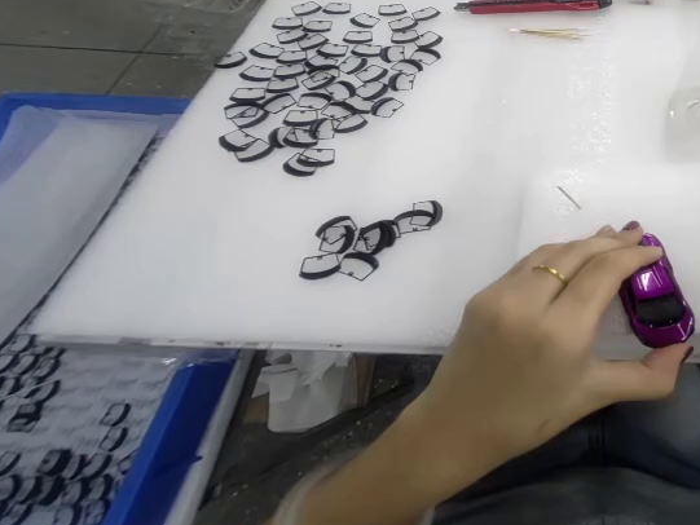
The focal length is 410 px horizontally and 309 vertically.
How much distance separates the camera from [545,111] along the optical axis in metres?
0.271

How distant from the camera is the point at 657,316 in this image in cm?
17.2

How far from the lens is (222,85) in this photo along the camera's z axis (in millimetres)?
388

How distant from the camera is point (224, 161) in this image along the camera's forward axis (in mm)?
361

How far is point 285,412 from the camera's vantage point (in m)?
0.928

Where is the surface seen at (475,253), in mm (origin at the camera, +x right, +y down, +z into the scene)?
(67, -2, 271)

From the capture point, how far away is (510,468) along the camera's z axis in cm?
36.7

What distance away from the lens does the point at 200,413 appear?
583 mm

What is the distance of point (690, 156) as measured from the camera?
21.8cm

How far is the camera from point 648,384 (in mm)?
162
